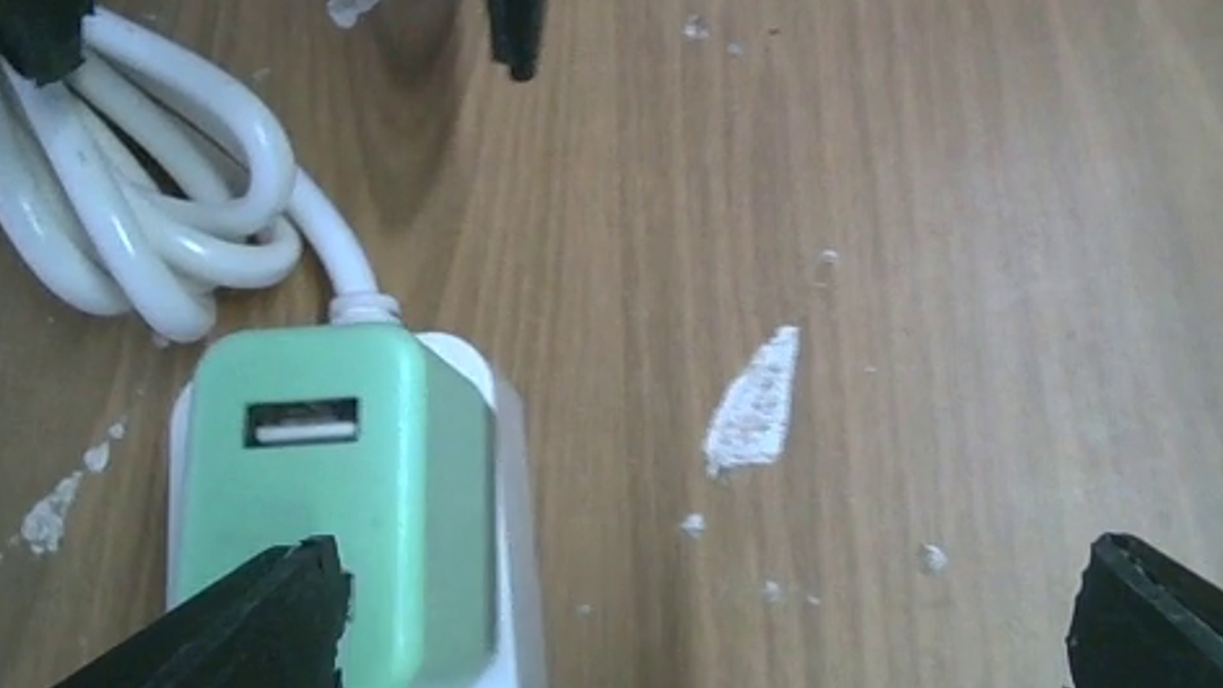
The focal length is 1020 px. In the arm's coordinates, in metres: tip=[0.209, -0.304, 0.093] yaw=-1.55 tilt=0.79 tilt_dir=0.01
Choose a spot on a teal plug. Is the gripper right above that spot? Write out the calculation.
Teal plug: at (338, 432)
Spot straight below the gripper: (698, 608)
Gap right in the image ≈ -0.039 m
Gap up in the image ≈ 0.018 m
Image right, in the arm's axes = (cos(yaw), sin(yaw)) = (cos(-1.55), sin(-1.55)) = (0.021, -1.000)
Image up, in the arm's axes = (-sin(yaw), cos(yaw)) = (1.000, 0.021)
Move = gap right × image right + gap up × image up = -0.039 × (0.021, -1.000) + 0.018 × (1.000, 0.021) = (0.017, 0.039) m
New position = tip + move = (0.209, -0.304) + (0.017, 0.039) = (0.226, -0.265) m
Length of the move = √(0.017² + 0.039²) = 0.043 m
Lined up (within 0.02 m)? 0.043 ≥ 0.02, so no
